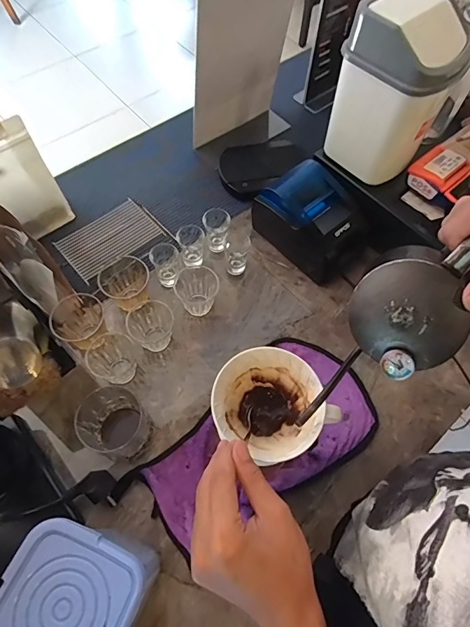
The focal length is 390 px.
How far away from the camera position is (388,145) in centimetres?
58.3

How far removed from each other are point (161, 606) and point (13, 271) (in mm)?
522

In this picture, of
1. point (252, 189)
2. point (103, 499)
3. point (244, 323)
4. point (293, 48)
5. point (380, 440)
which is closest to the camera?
point (103, 499)

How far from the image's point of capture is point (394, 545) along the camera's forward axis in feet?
1.02

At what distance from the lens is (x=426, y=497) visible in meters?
0.33

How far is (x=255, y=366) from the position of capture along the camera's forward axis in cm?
42.8

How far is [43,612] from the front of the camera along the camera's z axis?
12.15 inches

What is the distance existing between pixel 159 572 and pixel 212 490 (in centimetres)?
25.3

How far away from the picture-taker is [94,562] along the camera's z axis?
0.32 meters

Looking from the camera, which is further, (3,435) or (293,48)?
(293,48)

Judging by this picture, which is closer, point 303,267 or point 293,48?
point 303,267

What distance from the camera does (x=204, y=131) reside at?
2.545 ft

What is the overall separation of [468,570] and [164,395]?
0.42 m

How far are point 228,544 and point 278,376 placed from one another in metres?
0.19

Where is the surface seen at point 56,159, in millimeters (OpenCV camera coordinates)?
(-841, -726, 1846)

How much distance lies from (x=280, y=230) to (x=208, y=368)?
0.26 metres

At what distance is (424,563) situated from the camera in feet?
0.88

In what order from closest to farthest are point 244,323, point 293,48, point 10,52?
1. point 244,323
2. point 10,52
3. point 293,48

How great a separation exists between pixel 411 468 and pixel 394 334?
19.4 cm

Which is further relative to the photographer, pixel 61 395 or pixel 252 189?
pixel 252 189

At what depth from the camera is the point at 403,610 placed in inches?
9.97

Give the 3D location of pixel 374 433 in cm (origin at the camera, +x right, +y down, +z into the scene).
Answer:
(20.1, 17.3, 56.6)

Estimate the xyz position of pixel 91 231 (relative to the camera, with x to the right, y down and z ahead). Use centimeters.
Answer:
(-23.7, -13.6, 64.9)
